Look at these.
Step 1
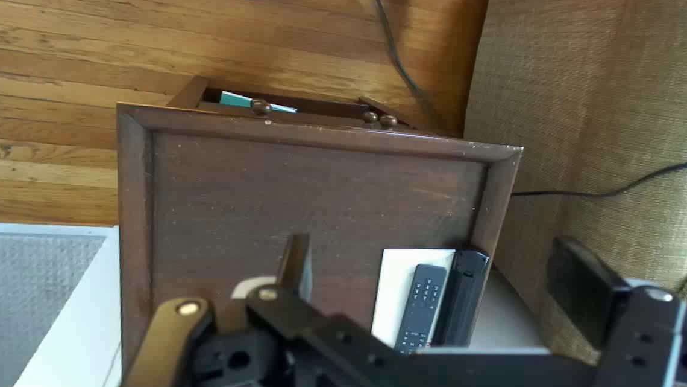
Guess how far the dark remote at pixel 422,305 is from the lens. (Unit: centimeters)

approximately 62.5 cm

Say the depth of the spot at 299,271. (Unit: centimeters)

approximately 13.0 cm

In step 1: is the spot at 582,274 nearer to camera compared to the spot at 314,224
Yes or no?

yes

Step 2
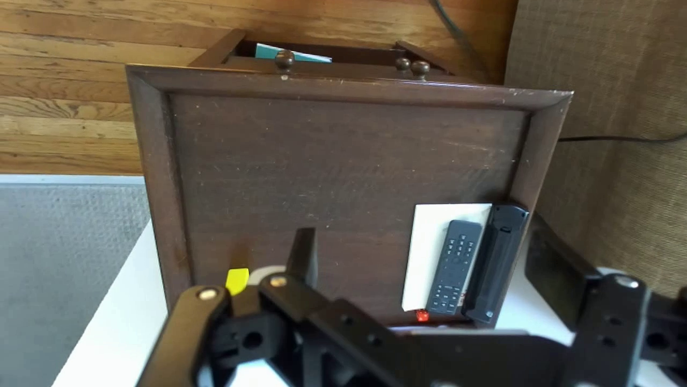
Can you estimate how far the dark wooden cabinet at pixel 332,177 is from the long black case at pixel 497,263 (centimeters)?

approximately 25.4 cm

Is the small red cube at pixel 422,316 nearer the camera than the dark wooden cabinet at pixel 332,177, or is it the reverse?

the dark wooden cabinet

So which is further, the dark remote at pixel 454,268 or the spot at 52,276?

the spot at 52,276

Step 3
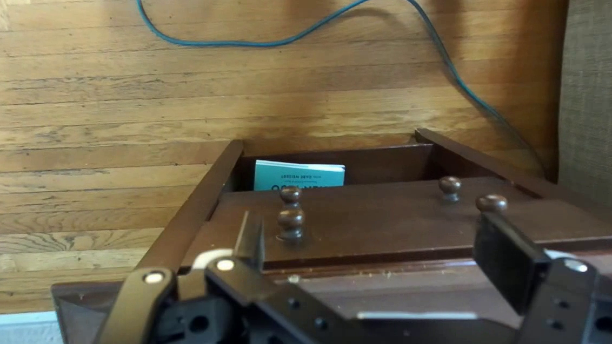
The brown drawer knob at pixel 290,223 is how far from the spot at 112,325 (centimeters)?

approximately 27.1 cm

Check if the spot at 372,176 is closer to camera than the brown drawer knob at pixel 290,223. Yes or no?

no

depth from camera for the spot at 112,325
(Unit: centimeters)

approximately 9.0 cm

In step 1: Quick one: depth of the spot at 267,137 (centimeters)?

approximately 51.8 cm

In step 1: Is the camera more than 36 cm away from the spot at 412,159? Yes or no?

yes

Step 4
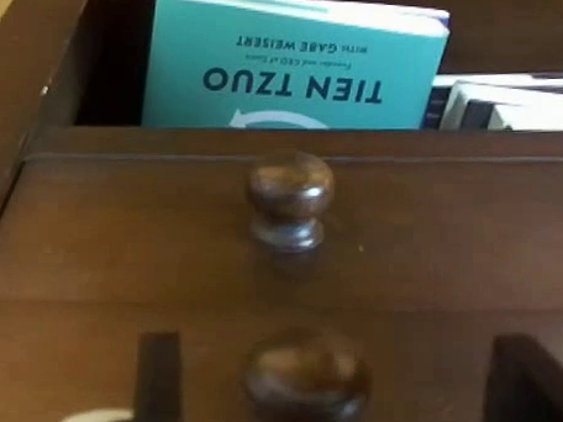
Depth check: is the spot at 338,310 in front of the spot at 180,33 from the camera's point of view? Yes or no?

yes

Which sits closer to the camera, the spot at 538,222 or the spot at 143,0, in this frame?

the spot at 538,222

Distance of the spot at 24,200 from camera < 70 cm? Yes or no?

yes

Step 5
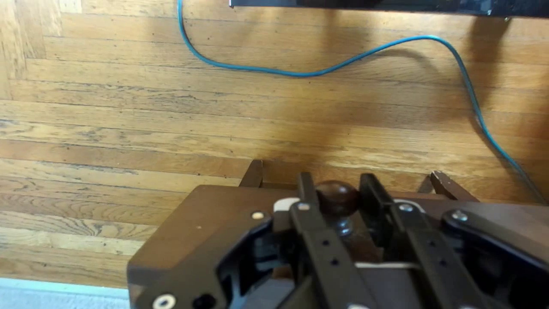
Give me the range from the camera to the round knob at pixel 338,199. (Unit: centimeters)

approximately 16.6 cm

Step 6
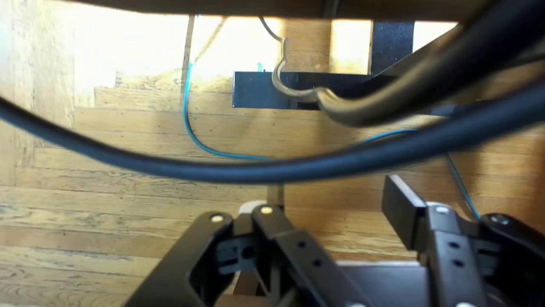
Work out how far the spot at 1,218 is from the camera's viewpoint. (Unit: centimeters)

approximately 82.5 cm

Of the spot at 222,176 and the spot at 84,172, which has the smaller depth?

the spot at 222,176

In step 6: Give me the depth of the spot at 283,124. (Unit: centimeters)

approximately 75.3 cm

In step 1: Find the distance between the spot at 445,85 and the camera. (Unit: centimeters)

approximately 128.3 cm

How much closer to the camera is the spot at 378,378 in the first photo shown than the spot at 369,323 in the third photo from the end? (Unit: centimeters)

16.0 cm

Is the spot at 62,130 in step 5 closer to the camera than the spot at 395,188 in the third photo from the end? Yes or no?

no

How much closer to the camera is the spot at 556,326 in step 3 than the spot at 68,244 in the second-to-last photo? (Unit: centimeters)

82.8 cm

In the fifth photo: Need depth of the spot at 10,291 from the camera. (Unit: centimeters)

approximately 96.5 cm

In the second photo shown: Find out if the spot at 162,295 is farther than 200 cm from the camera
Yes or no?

no

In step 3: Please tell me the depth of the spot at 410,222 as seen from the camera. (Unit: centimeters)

approximately 38.8 cm

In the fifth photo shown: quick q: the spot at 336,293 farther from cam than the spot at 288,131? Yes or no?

no

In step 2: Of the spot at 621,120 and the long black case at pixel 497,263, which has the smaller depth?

the long black case at pixel 497,263

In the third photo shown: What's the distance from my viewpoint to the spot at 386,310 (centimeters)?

approximately 27.2 cm

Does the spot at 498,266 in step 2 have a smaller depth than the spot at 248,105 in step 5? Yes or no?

yes

